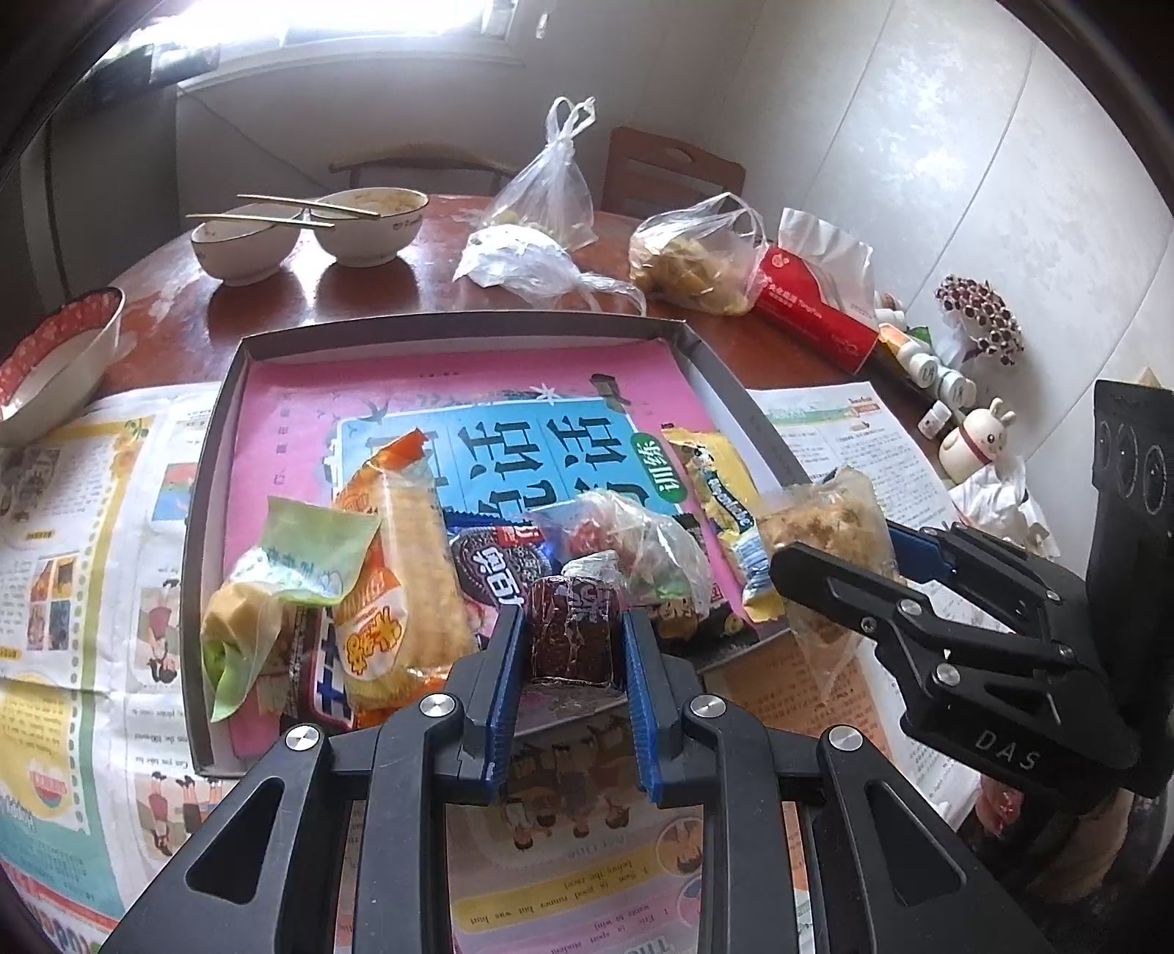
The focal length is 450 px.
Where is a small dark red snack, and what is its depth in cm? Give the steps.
Location: (572, 614)
Endpoints: (530, 627), (615, 633)
Size in the image = sqrt((615 - 530)^2 + (633 - 627)^2) = 85 px
Real size ≈ 2.1 cm
Distance from the camera = focal length * real size / size in the image = 450 * 2.1 / 85 = 11.1 cm
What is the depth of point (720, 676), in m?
0.20
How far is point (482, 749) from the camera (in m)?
0.07
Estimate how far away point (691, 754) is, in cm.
7.1
